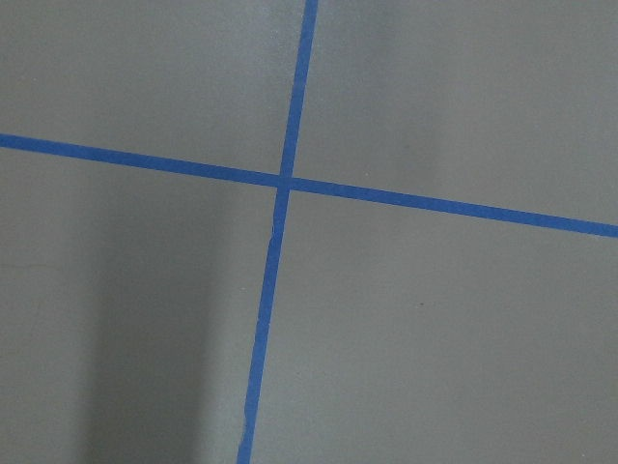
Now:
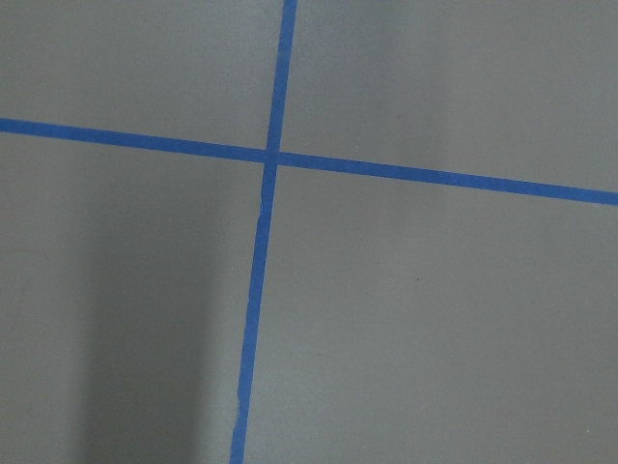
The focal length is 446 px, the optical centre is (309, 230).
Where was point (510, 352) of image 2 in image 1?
[507, 375]
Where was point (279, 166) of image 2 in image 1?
[291, 191]
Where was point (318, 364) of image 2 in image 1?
[323, 383]
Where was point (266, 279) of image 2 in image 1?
[276, 300]
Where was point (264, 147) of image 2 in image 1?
[277, 172]
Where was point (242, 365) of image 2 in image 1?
[250, 383]
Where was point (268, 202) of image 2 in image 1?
[280, 225]
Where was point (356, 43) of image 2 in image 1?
[368, 75]
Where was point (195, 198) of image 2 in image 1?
[209, 220]
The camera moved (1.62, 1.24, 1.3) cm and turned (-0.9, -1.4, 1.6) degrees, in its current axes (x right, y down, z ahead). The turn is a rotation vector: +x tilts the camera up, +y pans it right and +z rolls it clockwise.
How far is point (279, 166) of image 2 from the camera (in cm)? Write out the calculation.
Same point in image 1: (291, 191)
Lens distortion: small
With the camera's turn undone = (291, 191) rotated by (0.9, 1.4, -1.6) degrees = (301, 184)
Parallax in x = 301 - 279 = 22 px
Pixels from centre = 301 - 309 = -8 px
Depth = (focal length · move right - pixels from centre · move ahead) / parallax = (446 · 1.62 - (-8) · 1.3) / 22 = (722.52 - (-10.4)) / 22 = 732.92 / 22 = 33.3 cm
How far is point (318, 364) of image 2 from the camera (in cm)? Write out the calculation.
Same point in image 1: (323, 383)
Lens distortion: small
With the camera's turn undone = (323, 383) rotated by (0.9, 1.4, -1.6) degrees = (338, 375)
Parallax in x = 338 - 318 = 20 px
Pixels from centre = 338 - 309 = 29 px
Depth = (focal length · move right - pixels from centre · move ahead) / parallax = (446 · 1.62 - 29 · 1.3) / 20 = (722.52 - 37.7) / 20 = 684.82 / 20 = 34.2 cm
